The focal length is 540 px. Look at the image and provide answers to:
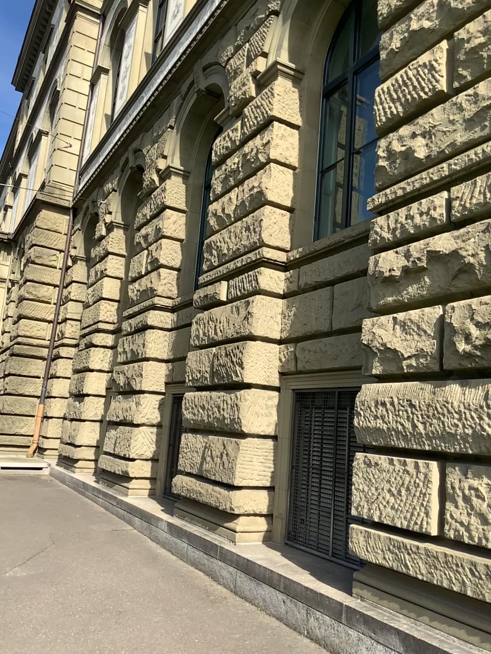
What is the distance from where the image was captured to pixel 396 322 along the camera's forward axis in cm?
390

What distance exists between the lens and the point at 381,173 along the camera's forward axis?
4426mm

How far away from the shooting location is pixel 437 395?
3467 mm

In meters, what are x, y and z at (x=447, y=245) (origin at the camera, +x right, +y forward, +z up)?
(1.36, 3.65, 0.50)

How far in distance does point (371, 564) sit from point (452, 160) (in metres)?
2.83

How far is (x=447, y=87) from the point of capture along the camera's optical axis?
3.92 m

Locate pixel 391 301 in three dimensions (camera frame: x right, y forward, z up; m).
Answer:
(1.09, 4.04, 0.14)

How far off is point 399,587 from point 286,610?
1.07m

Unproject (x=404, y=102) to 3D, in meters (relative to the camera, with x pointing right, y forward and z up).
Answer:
(1.26, 4.32, 1.73)

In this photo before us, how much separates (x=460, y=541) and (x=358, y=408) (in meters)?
1.18

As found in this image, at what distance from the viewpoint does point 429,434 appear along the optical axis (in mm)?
3463

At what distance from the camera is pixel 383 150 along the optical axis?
14.5 ft

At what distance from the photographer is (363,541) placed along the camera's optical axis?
3.78 metres

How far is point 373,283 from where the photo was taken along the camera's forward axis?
4234 millimetres

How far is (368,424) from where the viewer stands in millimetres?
3945
